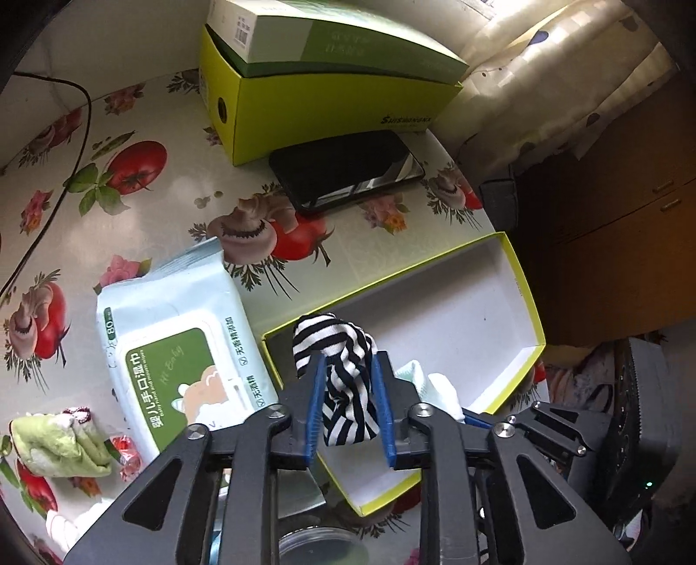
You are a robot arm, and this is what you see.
Q1. If you measured from the camera, would pixel (218,457) or pixel (212,240) be closer?
A1. pixel (218,457)

Q2. Who's closer to the camera, pixel (225,227) or pixel (342,355)?
A2. pixel (342,355)

Q3. For this image, is pixel (236,345) less than 2.6 inches away from the camera?
A3. no

Q4. What's the difference between how far pixel (328,157) is and how far pixel (215,190) is from the camera? (Unit: inches)
A4. about 1.5 inches

